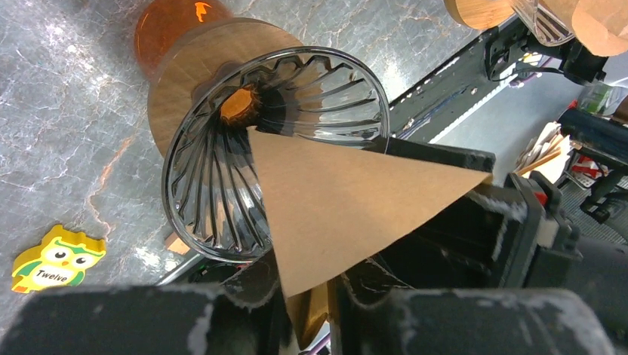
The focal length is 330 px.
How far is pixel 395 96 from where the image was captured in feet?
1.447

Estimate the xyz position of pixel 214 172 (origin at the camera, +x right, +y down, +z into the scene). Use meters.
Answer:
(-0.051, -0.002, 0.167)

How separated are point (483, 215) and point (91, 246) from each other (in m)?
0.353

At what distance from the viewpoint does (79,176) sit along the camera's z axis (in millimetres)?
292

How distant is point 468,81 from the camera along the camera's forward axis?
0.502 metres

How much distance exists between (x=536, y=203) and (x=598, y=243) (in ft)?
0.208

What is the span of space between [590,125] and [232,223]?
0.869 meters

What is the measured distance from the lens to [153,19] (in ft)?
0.827

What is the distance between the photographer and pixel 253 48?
16.3cm

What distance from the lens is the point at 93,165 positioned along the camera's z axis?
0.293m

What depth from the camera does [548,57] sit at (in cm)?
53.2

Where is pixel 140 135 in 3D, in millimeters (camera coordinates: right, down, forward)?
(-159, -39, 299)

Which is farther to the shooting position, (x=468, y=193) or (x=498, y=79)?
(x=498, y=79)

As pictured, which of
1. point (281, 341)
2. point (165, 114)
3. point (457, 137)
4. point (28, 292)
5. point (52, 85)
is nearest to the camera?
point (281, 341)

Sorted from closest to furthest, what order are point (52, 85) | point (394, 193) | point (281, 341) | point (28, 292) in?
point (281, 341) → point (394, 193) → point (52, 85) → point (28, 292)

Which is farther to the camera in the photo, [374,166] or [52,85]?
[52,85]

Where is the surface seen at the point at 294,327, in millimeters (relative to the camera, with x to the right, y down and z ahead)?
(-5, 41, 89)

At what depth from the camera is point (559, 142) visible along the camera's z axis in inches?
27.96

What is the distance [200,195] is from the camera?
0.147m

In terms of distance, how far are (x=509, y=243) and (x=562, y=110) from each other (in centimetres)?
84.4

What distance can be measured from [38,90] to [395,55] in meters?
0.355

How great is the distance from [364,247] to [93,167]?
0.296m

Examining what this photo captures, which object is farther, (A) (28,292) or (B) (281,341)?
(A) (28,292)
